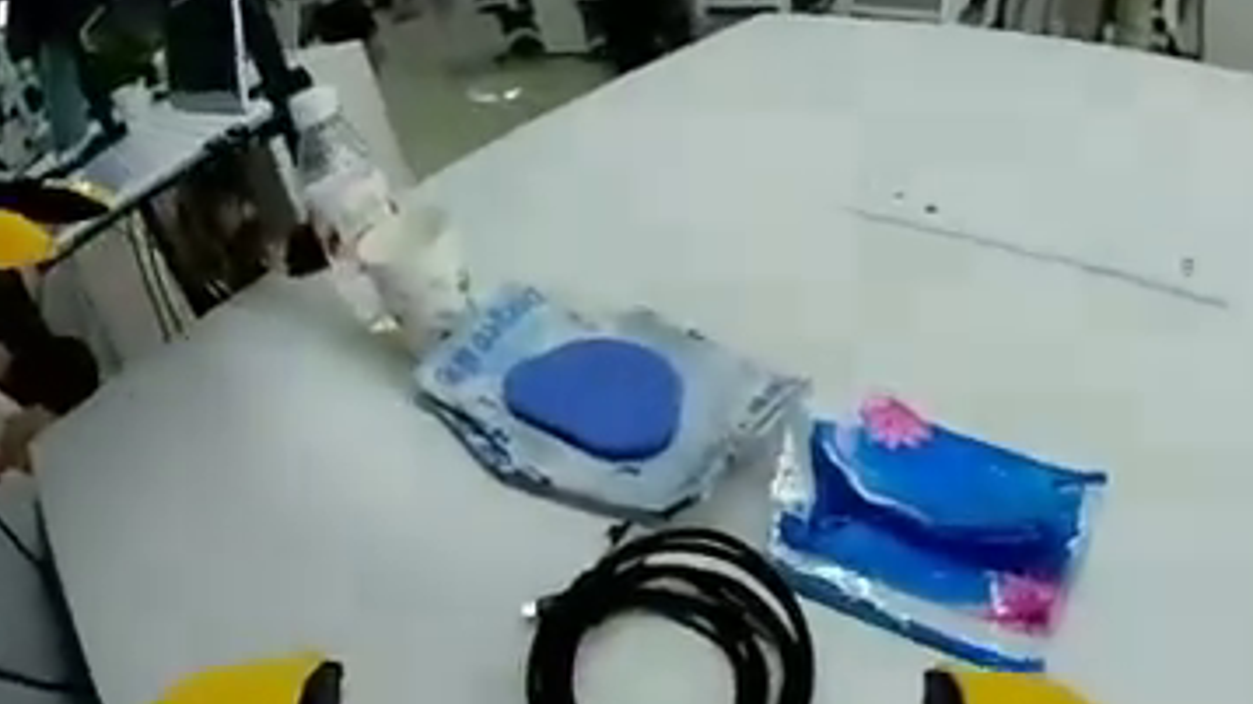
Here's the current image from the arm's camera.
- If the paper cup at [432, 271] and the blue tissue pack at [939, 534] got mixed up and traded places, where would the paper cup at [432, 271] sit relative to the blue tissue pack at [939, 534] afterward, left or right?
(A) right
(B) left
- A
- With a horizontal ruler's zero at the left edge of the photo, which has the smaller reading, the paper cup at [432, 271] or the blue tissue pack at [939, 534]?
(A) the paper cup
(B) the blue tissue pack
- A
